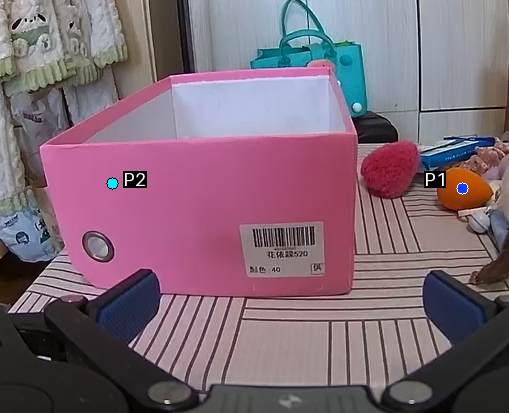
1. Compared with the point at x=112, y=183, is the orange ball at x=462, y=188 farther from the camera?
Yes
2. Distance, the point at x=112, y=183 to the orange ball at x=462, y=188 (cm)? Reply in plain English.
A string stretched from the point at x=112, y=183 to the orange ball at x=462, y=188 would measure 28.5 centimetres.
